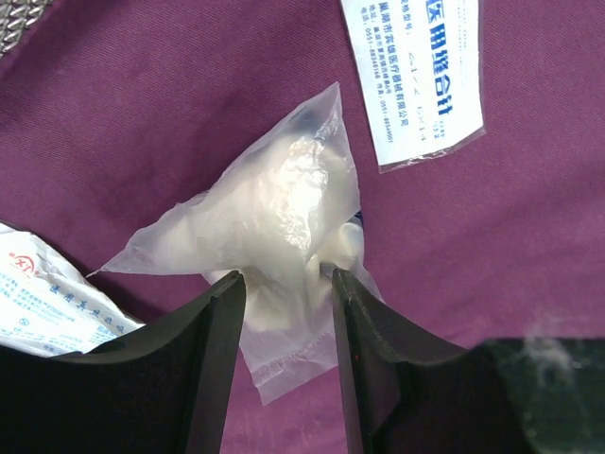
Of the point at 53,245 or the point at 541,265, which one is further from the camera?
the point at 541,265

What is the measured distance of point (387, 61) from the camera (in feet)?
0.42

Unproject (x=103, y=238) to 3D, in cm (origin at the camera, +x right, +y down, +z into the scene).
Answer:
(-8.3, 0.3, 15.0)

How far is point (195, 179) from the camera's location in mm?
145

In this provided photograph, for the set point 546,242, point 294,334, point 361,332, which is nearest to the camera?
point 361,332

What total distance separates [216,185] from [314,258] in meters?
0.04

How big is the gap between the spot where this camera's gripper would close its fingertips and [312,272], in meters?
0.01

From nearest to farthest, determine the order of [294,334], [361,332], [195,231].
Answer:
1. [361,332]
2. [195,231]
3. [294,334]

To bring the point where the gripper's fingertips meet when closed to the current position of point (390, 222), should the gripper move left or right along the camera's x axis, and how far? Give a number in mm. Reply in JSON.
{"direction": "right", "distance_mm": 45}

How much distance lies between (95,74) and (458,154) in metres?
0.14

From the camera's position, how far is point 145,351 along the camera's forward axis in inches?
2.71

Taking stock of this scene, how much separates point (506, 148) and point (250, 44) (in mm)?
112

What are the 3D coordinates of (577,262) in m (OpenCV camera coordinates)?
(0.143, 0.016, 0.193)

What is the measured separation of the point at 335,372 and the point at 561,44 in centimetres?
18.1

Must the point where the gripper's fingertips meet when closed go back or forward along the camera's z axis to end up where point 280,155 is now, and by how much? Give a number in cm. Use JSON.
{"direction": "back", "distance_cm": 2.4}

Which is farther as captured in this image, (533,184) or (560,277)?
(560,277)

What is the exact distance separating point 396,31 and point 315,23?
0.03 metres

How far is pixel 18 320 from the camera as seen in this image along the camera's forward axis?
0.15 metres

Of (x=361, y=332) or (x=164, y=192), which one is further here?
(x=164, y=192)

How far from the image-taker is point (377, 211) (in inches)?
6.37

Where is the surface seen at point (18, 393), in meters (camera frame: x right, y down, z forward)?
(-0.028, 0.016, 0.036)

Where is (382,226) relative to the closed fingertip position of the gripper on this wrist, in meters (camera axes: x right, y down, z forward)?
(0.041, -0.021, 0.017)

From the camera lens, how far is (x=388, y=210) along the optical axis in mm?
162

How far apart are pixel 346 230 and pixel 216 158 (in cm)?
5.8

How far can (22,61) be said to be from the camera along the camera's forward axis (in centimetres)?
11.8

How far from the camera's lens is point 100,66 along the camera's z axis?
4.80 inches

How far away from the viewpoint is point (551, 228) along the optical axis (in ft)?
0.59
